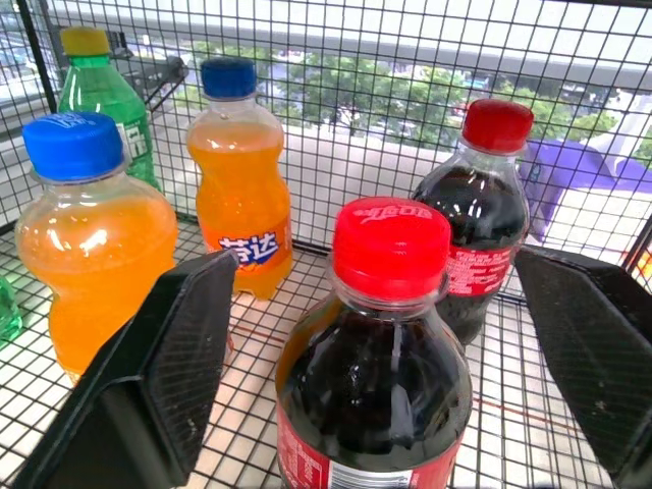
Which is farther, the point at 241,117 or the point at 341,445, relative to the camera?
the point at 241,117

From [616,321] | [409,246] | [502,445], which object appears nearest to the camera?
[616,321]

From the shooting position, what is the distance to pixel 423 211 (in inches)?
4.15

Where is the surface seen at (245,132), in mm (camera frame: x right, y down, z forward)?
(-46, -67, 241)

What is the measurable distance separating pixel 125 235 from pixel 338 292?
0.09 meters

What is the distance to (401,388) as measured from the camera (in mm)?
107

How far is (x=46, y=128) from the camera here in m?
0.14

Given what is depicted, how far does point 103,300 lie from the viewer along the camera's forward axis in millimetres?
159

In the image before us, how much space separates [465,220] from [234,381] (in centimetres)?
16.4

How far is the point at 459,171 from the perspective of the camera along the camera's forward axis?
0.21 metres

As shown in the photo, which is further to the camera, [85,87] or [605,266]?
[85,87]

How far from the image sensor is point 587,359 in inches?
2.89

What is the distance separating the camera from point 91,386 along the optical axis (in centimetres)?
5.6

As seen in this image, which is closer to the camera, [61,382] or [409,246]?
[409,246]

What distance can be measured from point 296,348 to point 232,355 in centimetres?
15.2

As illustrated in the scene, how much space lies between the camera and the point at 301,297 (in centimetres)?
31.4

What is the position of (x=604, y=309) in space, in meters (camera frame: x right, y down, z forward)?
(0.048, 0.011, 0.068)

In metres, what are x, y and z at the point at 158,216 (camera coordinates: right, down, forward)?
(-0.068, -0.012, 0.168)

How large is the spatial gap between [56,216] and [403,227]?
12.8 centimetres

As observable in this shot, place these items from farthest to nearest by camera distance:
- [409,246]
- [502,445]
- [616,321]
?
[502,445], [409,246], [616,321]

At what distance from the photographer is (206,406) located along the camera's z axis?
0.254ft

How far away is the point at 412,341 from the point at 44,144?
0.447ft

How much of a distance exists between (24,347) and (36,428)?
6.7 centimetres
